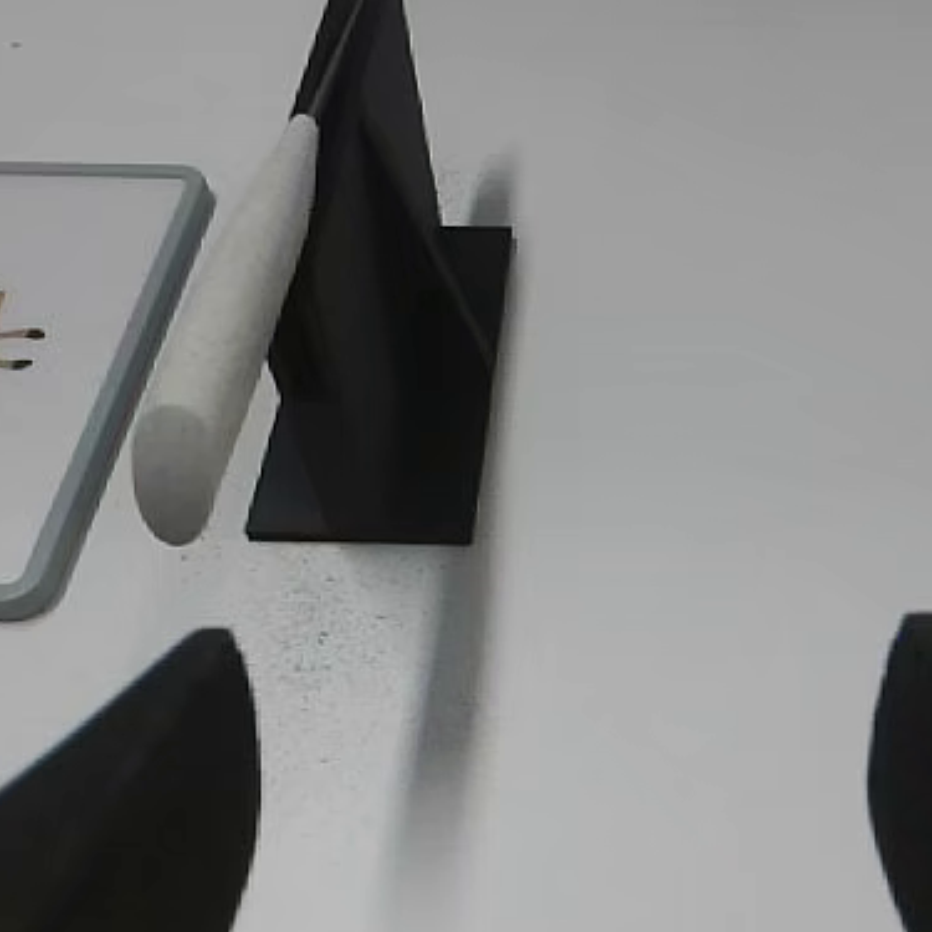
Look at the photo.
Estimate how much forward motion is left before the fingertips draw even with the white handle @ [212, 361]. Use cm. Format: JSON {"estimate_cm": 15.4}
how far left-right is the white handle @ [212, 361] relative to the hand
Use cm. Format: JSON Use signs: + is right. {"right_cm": -7.5}
